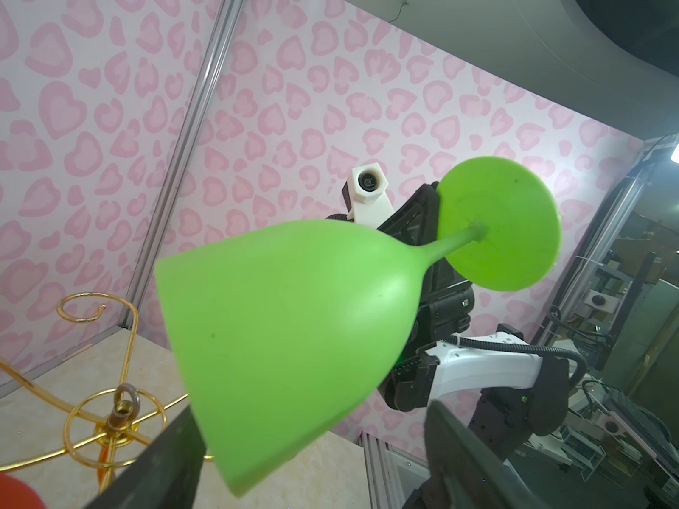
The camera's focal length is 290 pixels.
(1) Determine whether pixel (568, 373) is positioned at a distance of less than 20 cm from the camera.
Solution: nope
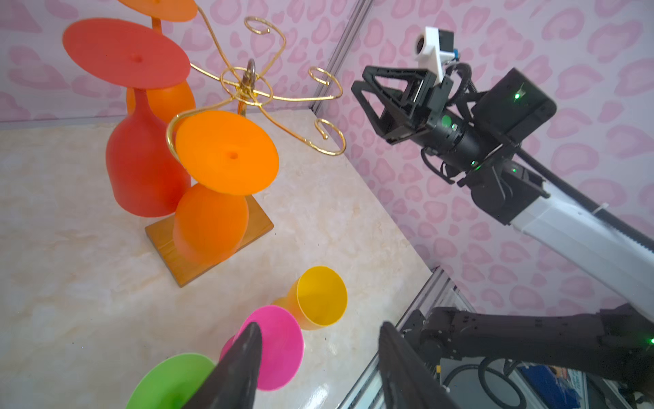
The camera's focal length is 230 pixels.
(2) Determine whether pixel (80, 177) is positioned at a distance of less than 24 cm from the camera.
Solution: nope
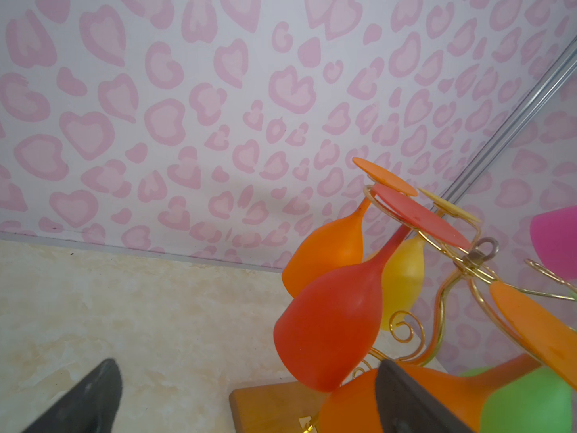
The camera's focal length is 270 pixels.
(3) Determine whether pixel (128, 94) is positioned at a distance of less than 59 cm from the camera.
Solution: yep
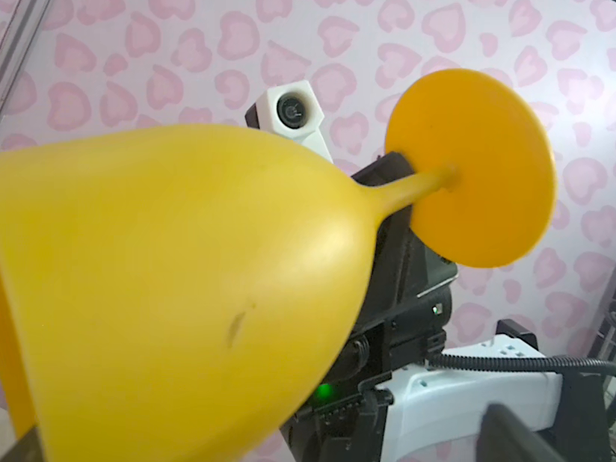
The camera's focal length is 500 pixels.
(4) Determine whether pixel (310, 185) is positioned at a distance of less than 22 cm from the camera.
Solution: yep
